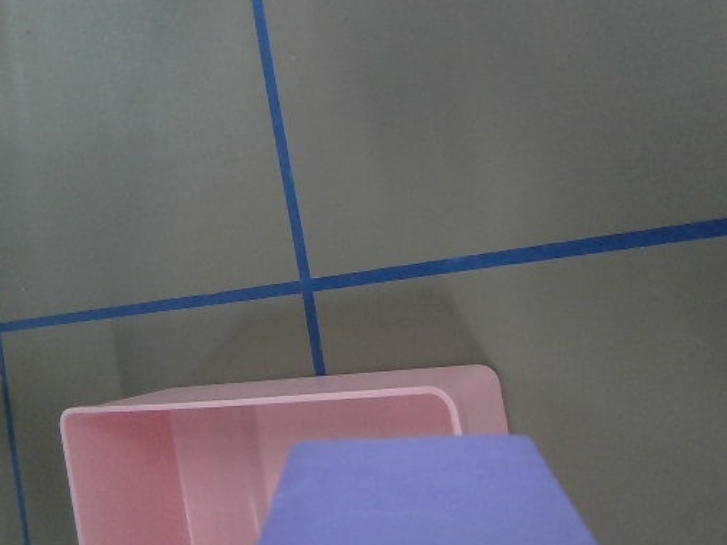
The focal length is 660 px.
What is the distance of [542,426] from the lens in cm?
43.0

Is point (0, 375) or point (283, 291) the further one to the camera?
point (0, 375)

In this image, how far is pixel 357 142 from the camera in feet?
1.567

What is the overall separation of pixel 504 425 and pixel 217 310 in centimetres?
25.5

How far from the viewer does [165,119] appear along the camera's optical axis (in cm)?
56.6

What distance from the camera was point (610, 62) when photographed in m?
0.389

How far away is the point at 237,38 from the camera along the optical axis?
20.51 inches

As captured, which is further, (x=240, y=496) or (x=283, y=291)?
(x=240, y=496)

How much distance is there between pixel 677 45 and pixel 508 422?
9.95 inches

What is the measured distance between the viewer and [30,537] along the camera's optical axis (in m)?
0.713

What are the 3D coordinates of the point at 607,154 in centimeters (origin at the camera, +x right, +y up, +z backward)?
(14.6, 7.1, -39.5)

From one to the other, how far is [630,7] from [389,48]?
0.158 metres

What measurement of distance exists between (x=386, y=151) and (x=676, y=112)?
18.7cm

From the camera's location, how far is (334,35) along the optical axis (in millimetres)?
478

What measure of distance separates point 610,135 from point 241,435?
36.5 cm

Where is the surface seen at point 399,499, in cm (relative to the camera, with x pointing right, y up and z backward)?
(0.7, -4.5, -13.2)

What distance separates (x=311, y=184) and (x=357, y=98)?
74 mm

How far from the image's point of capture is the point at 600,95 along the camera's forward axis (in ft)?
1.292

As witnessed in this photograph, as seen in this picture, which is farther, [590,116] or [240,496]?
[240,496]

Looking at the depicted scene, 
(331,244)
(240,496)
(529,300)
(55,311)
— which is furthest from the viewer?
(55,311)

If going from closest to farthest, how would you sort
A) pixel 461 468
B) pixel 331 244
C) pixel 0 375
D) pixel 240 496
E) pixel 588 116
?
pixel 461 468
pixel 588 116
pixel 331 244
pixel 240 496
pixel 0 375

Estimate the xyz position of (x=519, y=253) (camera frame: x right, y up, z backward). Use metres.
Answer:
(0.101, 0.013, -0.427)

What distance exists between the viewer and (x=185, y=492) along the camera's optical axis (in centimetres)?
58.8
